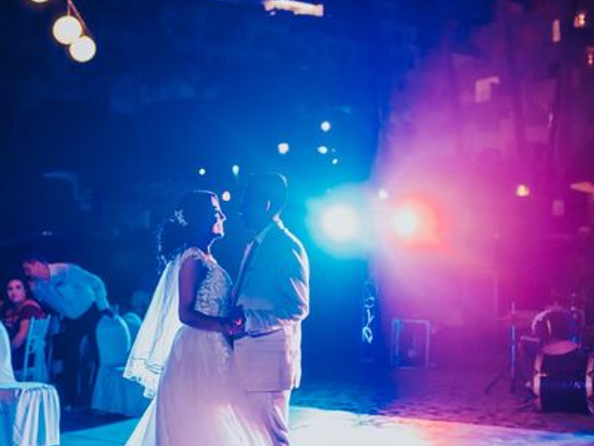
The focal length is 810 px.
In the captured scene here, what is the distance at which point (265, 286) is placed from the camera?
12.2ft

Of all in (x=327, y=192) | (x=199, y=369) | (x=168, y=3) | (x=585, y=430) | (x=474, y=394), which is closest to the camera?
(x=199, y=369)

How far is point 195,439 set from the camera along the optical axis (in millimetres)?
3565

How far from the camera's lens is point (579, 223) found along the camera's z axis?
15168 millimetres

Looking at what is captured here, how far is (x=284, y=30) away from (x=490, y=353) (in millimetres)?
24679

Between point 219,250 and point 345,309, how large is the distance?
10.9ft

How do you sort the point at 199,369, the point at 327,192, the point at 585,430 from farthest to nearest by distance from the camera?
the point at 327,192 → the point at 585,430 → the point at 199,369

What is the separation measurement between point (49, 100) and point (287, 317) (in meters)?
16.6

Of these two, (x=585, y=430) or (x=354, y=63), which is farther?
(x=354, y=63)

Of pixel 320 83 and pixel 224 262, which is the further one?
pixel 320 83

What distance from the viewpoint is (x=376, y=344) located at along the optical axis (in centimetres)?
1071

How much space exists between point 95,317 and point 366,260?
4.11 metres

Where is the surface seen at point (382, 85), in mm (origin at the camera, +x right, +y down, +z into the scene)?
(1119, -1814, 10903)

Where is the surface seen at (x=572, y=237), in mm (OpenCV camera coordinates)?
(4865, 258, 14811)

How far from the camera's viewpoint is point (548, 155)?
14878mm

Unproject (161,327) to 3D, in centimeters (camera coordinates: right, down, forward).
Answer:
(-69, 53, 406)

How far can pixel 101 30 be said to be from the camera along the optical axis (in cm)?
2373

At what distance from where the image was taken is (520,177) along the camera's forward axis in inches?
678

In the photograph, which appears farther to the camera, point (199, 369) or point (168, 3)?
point (168, 3)

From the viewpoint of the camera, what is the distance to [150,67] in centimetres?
2372

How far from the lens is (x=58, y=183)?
20.2 metres

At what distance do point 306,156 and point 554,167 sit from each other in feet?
14.1

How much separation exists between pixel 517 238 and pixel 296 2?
74.1 ft
